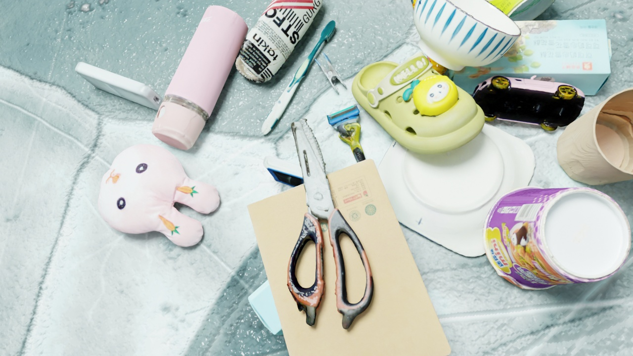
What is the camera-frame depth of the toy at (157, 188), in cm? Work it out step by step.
Edges: (101, 180), (204, 233)
Actual size parallel to the image plane ≈ 15.0 cm
Apparent size = √((204 − 101)² + (233 − 180)²) = 116 px
Focal length ≈ 450 px
Distance from the camera = focal length × actual size ÷ apparent size = 450 × 15.0 ÷ 116 = 58.2 cm
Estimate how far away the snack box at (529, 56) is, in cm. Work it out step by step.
Edges: (453, 72), (611, 71)
Actual size parallel to the image plane ≈ 19.0 cm
Apparent size = √((611 − 453)² + (72 − 71)²) = 158 px
Distance from the camera = focal length × actual size ÷ apparent size = 450 × 19.0 ÷ 158 = 54.1 cm
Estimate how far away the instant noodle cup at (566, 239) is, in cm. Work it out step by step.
Edges: (483, 238), (630, 238)
Actual size parallel to the image plane ≈ 14.4 cm
Apparent size = 630 − 483 = 147 px
Distance from the camera = focal length × actual size ÷ apparent size = 450 × 14.4 ÷ 147 = 44.1 cm
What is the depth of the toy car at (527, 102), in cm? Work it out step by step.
Edges: (472, 93), (581, 111)
Actual size parallel to the image plane ≈ 12.8 cm
Apparent size = √((581 − 472)² + (111 − 93)²) = 110 px
Distance from the camera = focal length × actual size ÷ apparent size = 450 × 12.8 ÷ 110 = 52.4 cm
